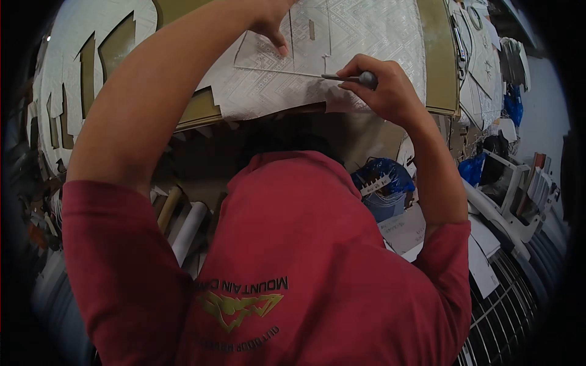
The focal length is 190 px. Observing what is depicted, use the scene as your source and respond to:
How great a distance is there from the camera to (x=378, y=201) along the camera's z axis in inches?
48.26

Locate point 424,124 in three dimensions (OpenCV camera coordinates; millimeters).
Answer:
(177, -71, 193)

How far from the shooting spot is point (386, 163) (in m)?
1.288

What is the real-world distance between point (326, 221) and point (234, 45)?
0.322m

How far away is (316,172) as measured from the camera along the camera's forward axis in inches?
12.60

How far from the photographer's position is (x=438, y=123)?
1225 mm

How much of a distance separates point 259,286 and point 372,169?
133.9 centimetres

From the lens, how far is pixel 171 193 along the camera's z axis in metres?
1.288

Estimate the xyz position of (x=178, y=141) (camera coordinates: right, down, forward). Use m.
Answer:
(-0.825, -0.271, 1.185)

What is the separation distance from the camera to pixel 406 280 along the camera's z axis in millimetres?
156

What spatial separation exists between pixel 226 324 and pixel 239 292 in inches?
1.33

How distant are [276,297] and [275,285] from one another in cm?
1.2

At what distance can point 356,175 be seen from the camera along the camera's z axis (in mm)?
1372

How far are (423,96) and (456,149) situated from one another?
70.14 inches

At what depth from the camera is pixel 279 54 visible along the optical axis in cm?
26.9

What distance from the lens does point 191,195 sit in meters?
1.393

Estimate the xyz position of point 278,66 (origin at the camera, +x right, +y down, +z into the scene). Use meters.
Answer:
(-0.020, -0.192, 0.280)
